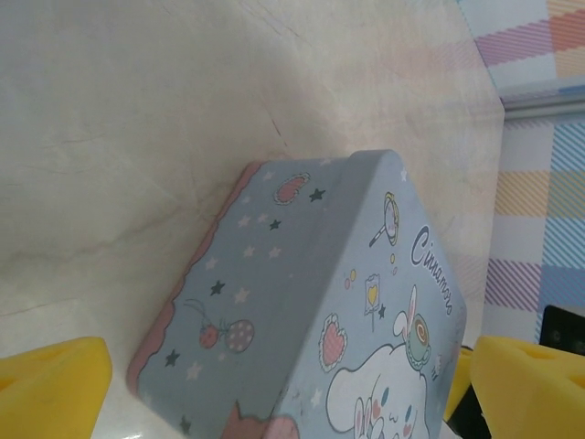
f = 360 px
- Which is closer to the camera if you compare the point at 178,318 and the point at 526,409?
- The nearer one is the point at 526,409.
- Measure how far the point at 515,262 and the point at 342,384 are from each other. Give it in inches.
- My estimate is 27.1 in.
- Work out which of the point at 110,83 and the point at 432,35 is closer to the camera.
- The point at 110,83 sits closer.
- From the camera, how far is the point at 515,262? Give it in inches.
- Roughly 26.5 in.
